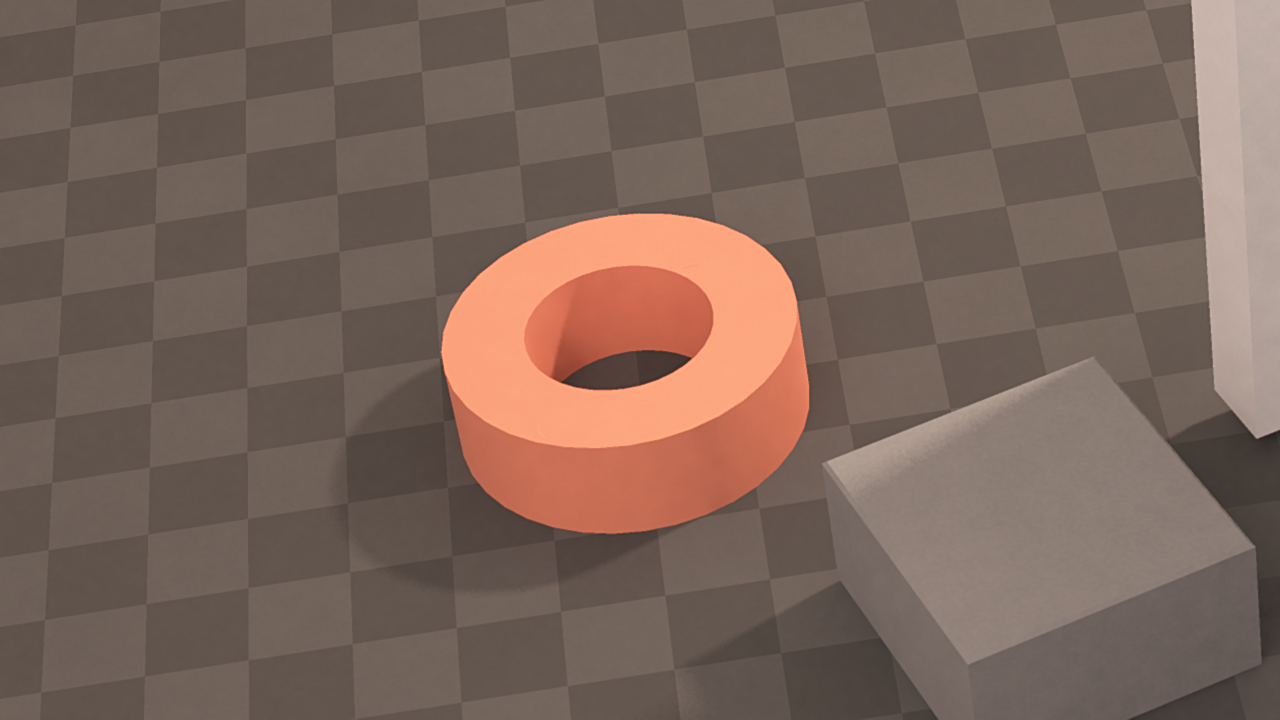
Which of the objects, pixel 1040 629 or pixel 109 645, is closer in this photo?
pixel 1040 629

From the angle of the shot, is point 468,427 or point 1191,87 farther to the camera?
point 1191,87

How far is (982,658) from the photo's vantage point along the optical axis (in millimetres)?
587

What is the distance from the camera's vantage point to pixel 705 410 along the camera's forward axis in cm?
64.7

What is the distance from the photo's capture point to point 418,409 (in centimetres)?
68.6

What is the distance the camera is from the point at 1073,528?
0.604 m

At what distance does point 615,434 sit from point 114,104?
0.167 m

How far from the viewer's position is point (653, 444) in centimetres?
64.4

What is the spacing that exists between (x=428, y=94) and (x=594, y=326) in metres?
0.089

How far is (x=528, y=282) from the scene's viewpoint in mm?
678

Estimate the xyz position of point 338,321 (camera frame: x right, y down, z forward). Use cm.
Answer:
(-5.3, -0.7, 70.8)

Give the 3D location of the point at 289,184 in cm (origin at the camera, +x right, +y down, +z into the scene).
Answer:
(-6.5, -3.2, 74.0)

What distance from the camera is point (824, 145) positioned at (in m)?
0.727

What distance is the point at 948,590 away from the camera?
1.961ft

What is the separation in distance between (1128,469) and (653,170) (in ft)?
0.479

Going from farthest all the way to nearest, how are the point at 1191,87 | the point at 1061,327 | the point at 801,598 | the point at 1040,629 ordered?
1. the point at 1191,87
2. the point at 1061,327
3. the point at 801,598
4. the point at 1040,629

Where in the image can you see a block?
(1044,557)

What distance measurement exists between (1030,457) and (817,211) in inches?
4.24
